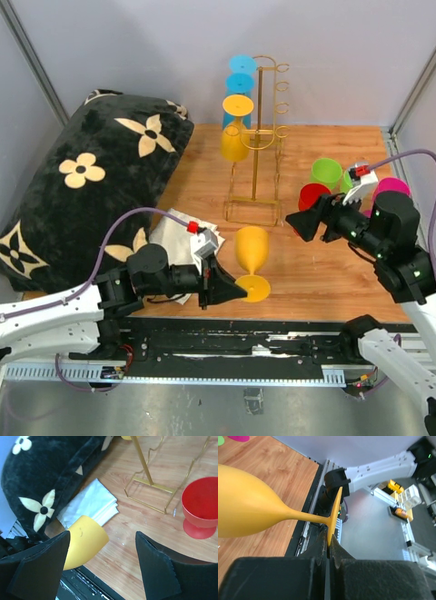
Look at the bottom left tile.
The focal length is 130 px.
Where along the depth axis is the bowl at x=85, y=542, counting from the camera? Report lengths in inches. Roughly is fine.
9 in
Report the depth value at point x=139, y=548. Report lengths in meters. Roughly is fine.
0.13 m
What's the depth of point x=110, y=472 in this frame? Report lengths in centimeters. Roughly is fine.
56 cm
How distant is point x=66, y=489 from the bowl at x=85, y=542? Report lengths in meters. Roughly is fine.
0.35 m
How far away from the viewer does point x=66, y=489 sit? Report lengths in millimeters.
525 mm
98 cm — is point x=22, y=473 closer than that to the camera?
Yes
